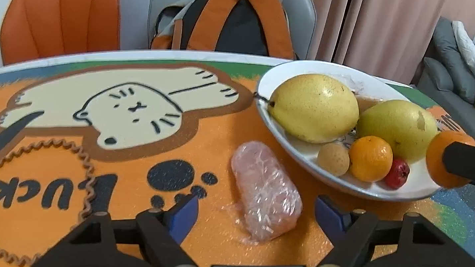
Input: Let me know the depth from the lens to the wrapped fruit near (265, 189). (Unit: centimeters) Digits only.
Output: 15.9
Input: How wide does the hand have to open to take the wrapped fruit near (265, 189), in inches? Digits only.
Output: 1.5
